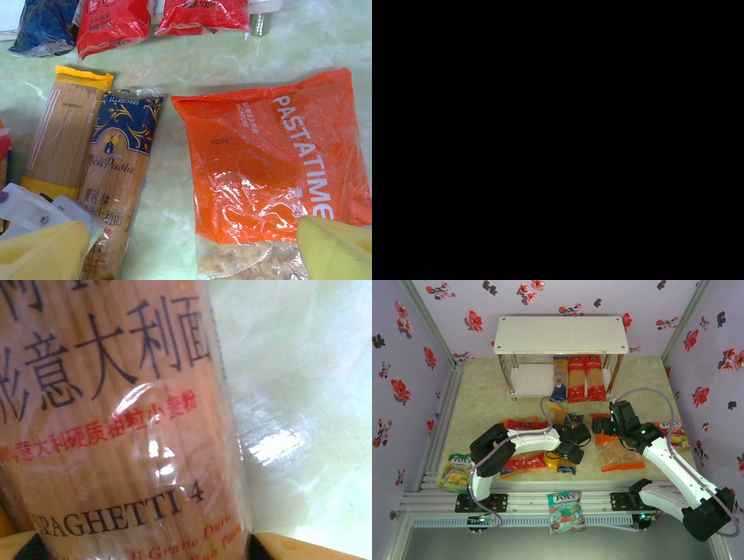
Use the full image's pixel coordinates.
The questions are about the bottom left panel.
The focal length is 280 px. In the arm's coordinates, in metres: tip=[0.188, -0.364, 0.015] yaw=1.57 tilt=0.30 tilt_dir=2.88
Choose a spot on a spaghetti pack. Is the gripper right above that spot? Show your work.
Spaghetti pack: pixel (104, 413)
Spot straight below the gripper: (148, 527)
Offset right in the image ≈ -0.012 m
Offset up in the image ≈ 0.043 m
Image right, in the arm's axes = (cos(yaw), sin(yaw)) = (cos(1.57), sin(1.57)) = (0.001, 1.000)
Image up, in the arm's axes = (-sin(yaw), cos(yaw)) = (-1.000, 0.001)
Move = offset right × image right + offset up × image up = -0.012 × (0.001, 1.000) + 0.043 × (-1.000, 0.001) = (-0.043, -0.012) m
New position = tip + move = (0.188, -0.364) + (-0.043, -0.012) = (0.145, -0.376) m
Length of the move = √((-0.043)² + (-0.012)²) = 0.045 m
Lined up (within 0.02 m)? 0.045 ≥ 0.02, so no
